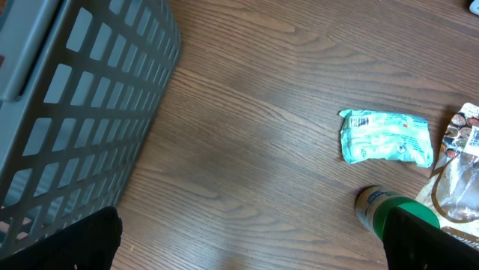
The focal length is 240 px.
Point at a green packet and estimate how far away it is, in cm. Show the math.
Pixel: (382, 135)
Endpoints: (385, 158), (387, 112)
Span in the image = √((387 - 385)² + (158 - 112)²) = 46 px
Physical span ≈ 6.6 cm
Distance = focal length · physical span / span in the image = 240 · 6.6 / 46 = 34.4 cm
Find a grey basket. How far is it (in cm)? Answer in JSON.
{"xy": [75, 121], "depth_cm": 18.1}
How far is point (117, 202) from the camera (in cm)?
38.3
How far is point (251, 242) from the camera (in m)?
0.386
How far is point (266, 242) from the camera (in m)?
0.385
